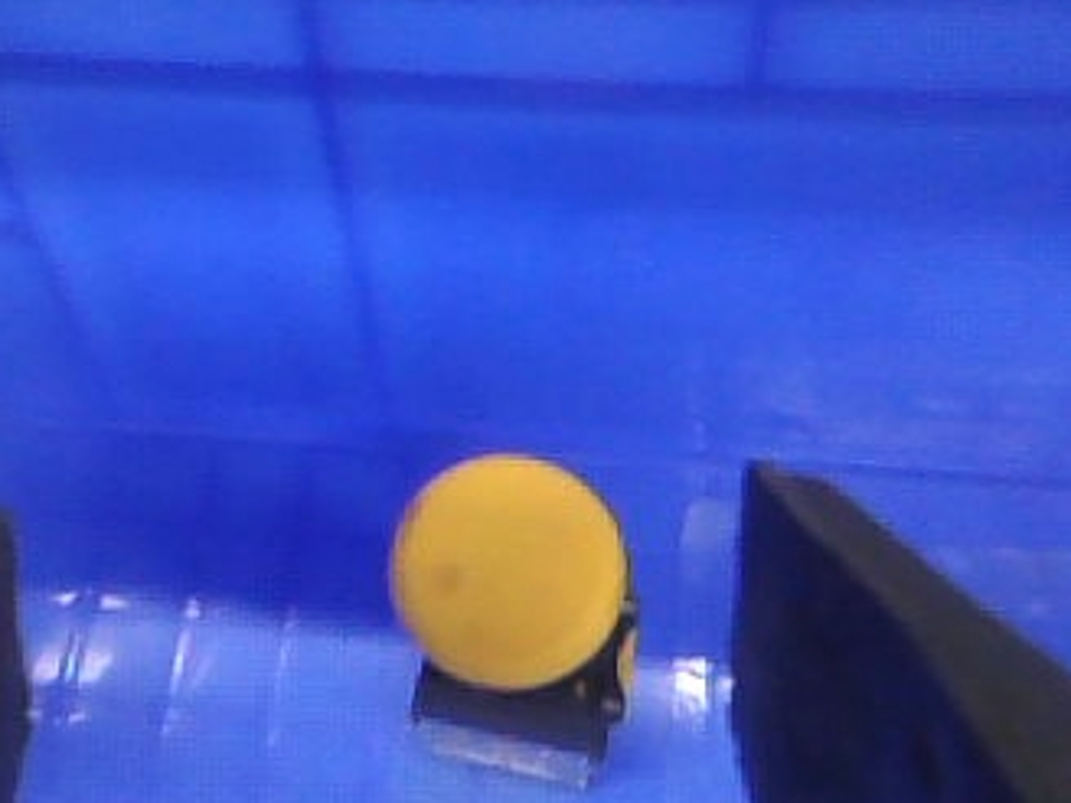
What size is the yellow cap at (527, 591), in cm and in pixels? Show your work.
Physical size ~ 3.8 cm
Endpoints: (425, 488), (591, 655)
Size in pixels = sqrt((591 - 425)**2 + (655 - 488)**2) = 235 px
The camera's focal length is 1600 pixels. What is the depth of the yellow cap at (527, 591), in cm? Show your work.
Depth = focal length * physical size / size in pixels = 1600 * 3.8 / 235 = 25.9 cm
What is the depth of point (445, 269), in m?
0.302
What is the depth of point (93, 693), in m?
0.335
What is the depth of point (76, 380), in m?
0.355
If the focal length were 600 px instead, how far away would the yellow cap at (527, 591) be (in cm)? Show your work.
Depth = focal length * physical size / size in pixels = 600 * 3.8 / 235 = 9.7 cm
